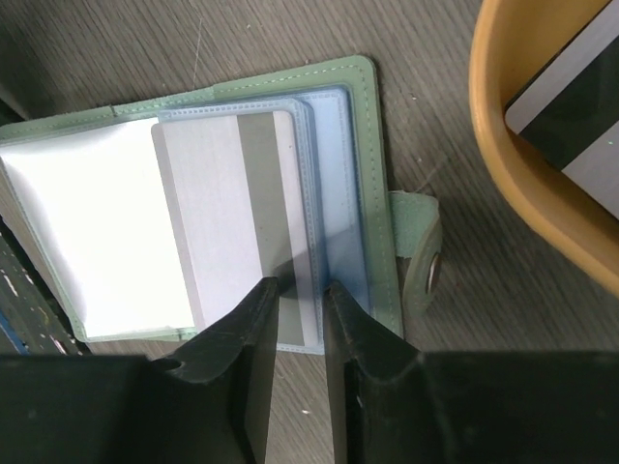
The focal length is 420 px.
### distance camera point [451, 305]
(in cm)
13.8 cm

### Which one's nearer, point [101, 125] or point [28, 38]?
point [101, 125]

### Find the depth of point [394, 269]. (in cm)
13.7 cm

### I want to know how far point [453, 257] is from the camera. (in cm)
13.1 cm

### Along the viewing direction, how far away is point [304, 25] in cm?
12.7 cm

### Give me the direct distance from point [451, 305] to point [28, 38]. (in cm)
20.6 cm

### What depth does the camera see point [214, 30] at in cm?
14.1 cm

